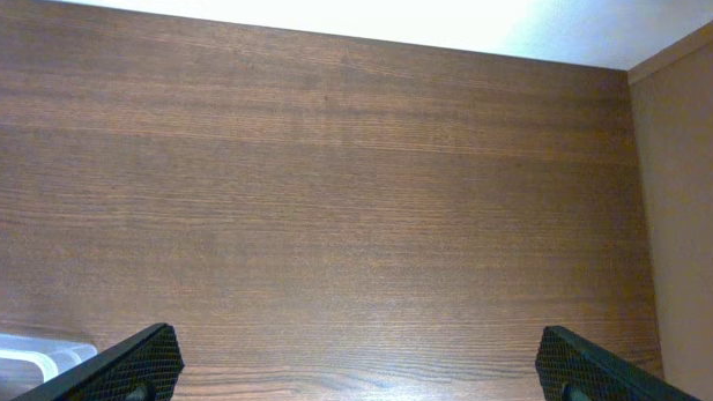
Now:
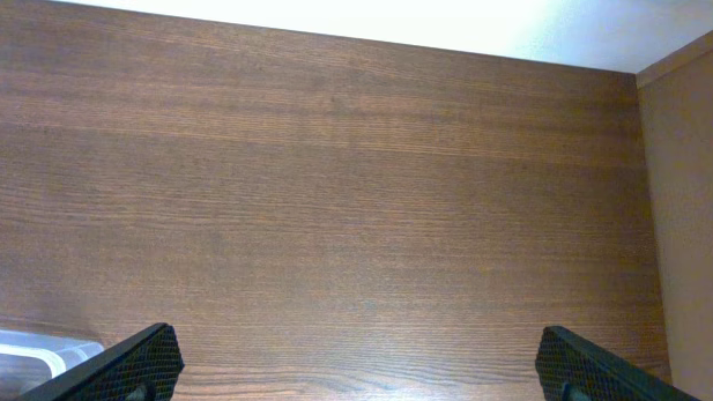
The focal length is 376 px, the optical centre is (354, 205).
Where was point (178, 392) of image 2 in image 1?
[175, 392]
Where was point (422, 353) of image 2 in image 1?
[417, 350]
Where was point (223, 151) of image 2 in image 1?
[216, 151]
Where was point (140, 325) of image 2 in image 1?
[134, 326]
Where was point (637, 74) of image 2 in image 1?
[628, 71]
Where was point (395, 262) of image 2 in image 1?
[390, 261]
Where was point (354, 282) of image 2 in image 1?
[348, 281]
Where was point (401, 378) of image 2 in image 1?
[396, 376]
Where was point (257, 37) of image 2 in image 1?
[249, 36]
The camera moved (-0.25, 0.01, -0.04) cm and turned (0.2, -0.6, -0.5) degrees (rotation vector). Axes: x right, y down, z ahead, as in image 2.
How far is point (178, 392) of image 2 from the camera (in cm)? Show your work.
In image 1: (175, 392)
Lens distortion: small
Without the rotation = (175, 392) rotated by (-0.2, 0.6, 0.5) degrees = (178, 391)
Shift in y = 391 − 392 = -1 px, too small to triangulate
Estimated depth ≈ 37.6 cm
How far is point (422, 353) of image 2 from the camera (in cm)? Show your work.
In image 1: (417, 350)
Lens distortion: small
Without the rotation = (417, 350) rotated by (-0.2, 0.6, 0.5) degrees = (420, 352)
Shift in x = 420 − 422 = -2 px, too small to triangulate
Estimated depth ≈ 42.7 cm
